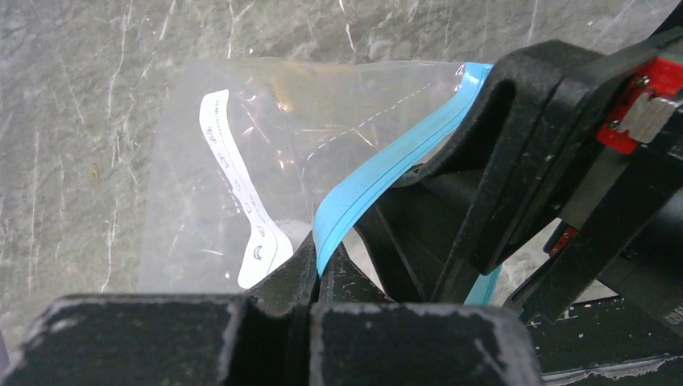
Between the spot at <163, 262> and the spot at <672, 190>, the one closer to the camera is the spot at <672, 190>.
The distance of the spot at <529, 108> from the spot at <385, 21> is about 12.3 in.
Measured from the camera, the spot at <529, 108> is 2.5 in away.
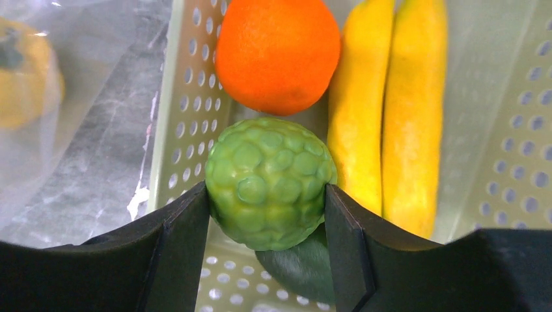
Between the spot at <493, 43> and the spot at <99, 190>, the one closer to the camera is the spot at <493, 43>.
The distance of the spot at <191, 77> from the spot at <433, 53> is about 5.4 in.
Measured from the camera, the spot at <191, 77> is 5.9 in away.
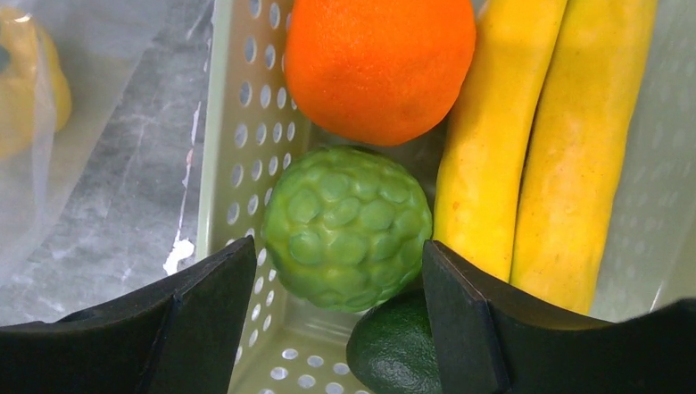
Between the spot at <243, 79> and the spot at <213, 369>, the one closer to the camera is the spot at <213, 369>.
The distance of the spot at <537, 371> from the spot at <4, 126> is about 11.9 in.
Measured from the camera, the spot at <69, 155> is 9.5 in away.
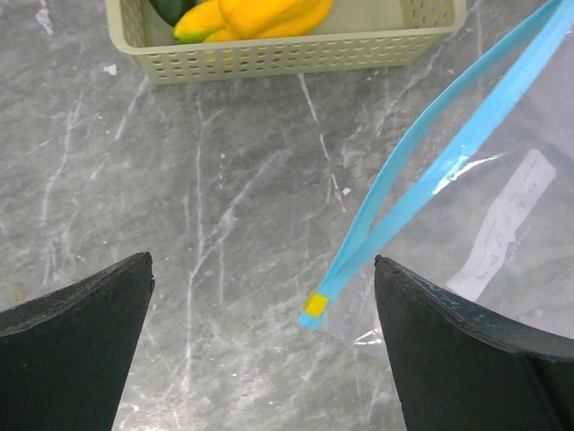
Between the spot at <180, 48> and the spot at <537, 351>, the one closer to the camera is the spot at <537, 351>.
The distance of the spot at <473, 139> from the spot at <44, 216> is about 14.0 in.
Measured from the camera, the spot at <251, 128> is 15.2 in away.
